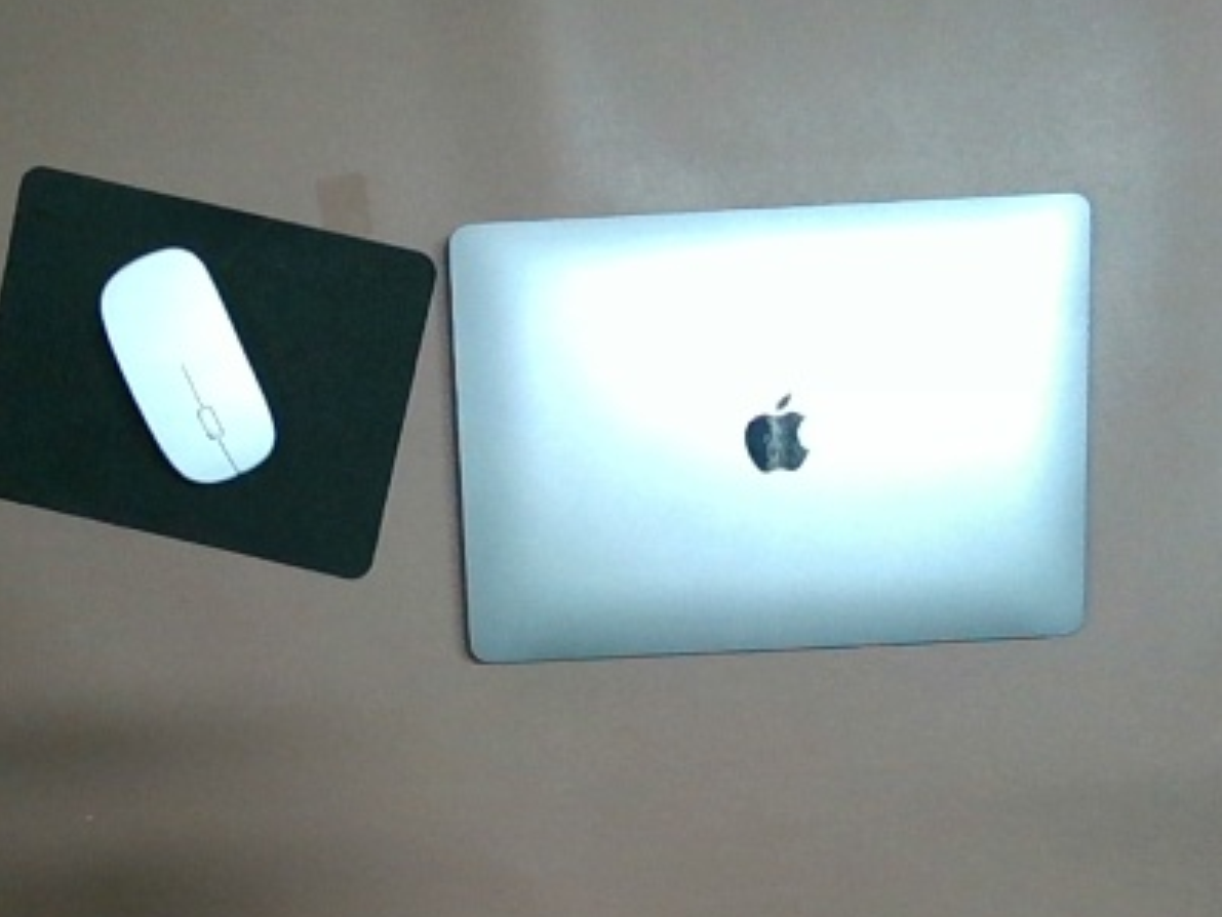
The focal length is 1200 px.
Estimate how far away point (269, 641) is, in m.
0.605
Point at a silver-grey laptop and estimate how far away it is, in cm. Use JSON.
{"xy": [758, 429], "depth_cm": 57.6}
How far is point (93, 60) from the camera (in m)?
0.569
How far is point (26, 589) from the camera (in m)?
0.605
